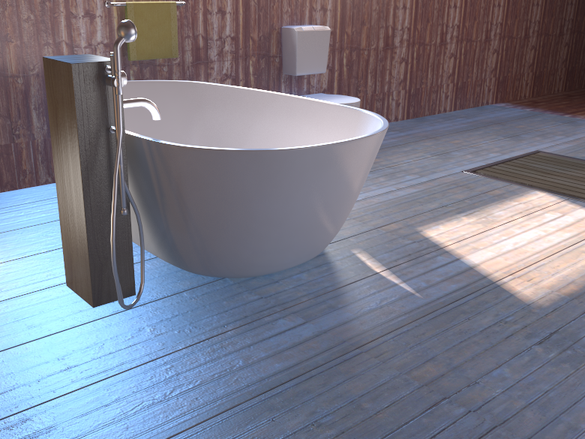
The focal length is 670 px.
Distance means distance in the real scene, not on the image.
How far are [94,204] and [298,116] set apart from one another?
4.53ft

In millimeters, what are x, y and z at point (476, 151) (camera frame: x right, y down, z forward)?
(1429, -525, 5224)

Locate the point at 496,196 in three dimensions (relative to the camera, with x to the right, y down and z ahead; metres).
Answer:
(1.25, -0.14, 4.13)

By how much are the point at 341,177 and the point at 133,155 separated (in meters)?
0.85

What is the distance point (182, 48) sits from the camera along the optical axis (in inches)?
181

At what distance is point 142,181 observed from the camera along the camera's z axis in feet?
8.92

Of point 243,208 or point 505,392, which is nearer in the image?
point 505,392

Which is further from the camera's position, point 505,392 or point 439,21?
point 439,21

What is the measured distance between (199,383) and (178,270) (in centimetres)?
91

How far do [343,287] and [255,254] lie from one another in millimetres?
417

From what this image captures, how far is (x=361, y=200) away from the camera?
400cm

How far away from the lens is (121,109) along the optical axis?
2.38 m

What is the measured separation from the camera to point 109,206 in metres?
2.55

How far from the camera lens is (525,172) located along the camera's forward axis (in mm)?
4660

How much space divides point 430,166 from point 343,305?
234 cm

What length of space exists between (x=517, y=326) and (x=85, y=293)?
170 centimetres

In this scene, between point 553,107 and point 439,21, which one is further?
point 553,107

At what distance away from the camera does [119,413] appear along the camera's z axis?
78.2 inches

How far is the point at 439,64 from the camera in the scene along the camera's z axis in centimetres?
651

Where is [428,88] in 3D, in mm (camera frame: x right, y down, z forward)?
(1317, -1271, 6497)

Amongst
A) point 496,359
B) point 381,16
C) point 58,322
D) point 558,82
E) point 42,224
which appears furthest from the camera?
point 558,82

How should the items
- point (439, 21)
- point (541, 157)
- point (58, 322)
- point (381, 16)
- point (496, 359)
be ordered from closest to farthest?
point (496, 359) < point (58, 322) < point (541, 157) < point (381, 16) < point (439, 21)

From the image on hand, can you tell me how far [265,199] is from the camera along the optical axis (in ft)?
8.38
